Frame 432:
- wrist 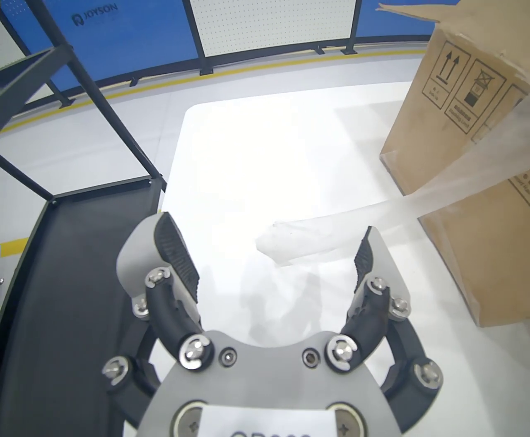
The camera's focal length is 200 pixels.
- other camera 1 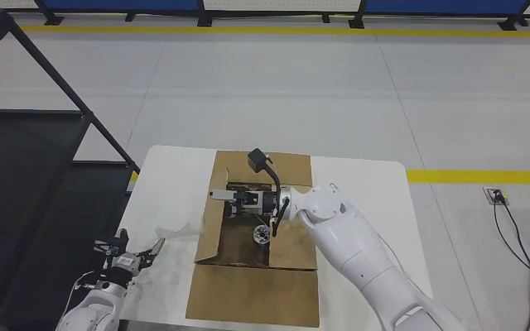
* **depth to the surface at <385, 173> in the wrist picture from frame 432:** 28 cm
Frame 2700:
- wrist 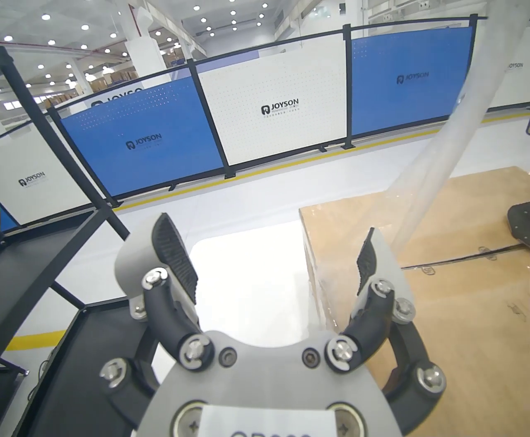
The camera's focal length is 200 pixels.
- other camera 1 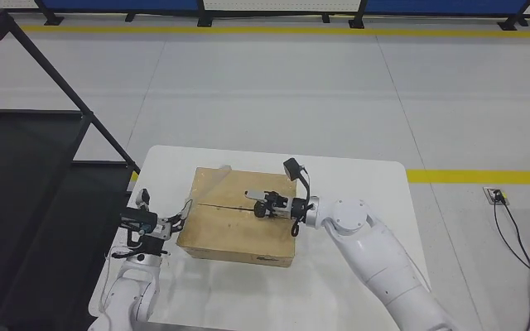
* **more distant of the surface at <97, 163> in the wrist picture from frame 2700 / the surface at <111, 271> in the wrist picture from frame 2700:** the surface at <97, 163> in the wrist picture from frame 2700
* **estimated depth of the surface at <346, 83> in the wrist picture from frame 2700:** 199 cm
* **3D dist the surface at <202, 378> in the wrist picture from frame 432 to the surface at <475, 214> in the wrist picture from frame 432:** 23 cm
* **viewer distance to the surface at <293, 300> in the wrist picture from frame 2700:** 34 cm
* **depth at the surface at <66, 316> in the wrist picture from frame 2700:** 107 cm
